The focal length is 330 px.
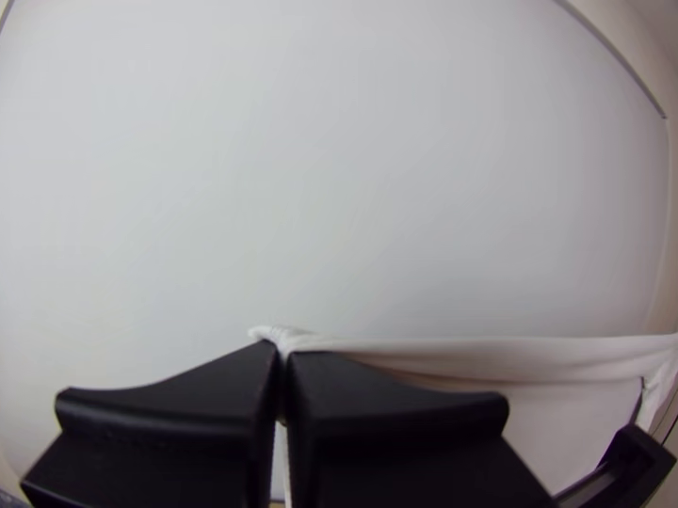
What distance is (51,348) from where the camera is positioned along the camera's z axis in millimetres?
401

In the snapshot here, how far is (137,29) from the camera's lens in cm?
34.6

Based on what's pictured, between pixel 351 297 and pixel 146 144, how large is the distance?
370mm

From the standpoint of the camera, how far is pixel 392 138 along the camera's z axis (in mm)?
436

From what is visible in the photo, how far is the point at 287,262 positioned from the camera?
0.442 metres

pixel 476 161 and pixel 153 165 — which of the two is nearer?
pixel 153 165

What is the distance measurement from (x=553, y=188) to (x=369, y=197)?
360 mm

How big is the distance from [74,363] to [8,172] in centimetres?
38.2

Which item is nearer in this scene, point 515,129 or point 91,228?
point 91,228

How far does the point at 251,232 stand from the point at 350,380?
0.389 metres

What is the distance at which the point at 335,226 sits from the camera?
444mm

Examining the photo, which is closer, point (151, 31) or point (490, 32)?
point (151, 31)

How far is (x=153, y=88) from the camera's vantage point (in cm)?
37.1

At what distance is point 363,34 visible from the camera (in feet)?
1.328

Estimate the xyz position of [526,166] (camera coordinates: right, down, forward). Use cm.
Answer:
(32.8, -14.6, 47.7)

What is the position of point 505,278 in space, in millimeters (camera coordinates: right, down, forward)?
(285, 41, 502)

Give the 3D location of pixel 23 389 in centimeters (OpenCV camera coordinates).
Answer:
(-66.1, 30.3, 40.0)

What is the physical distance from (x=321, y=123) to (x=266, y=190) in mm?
120

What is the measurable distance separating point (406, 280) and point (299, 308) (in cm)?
16.0

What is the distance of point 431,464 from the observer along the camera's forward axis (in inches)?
1.58

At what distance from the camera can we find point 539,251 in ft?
1.662
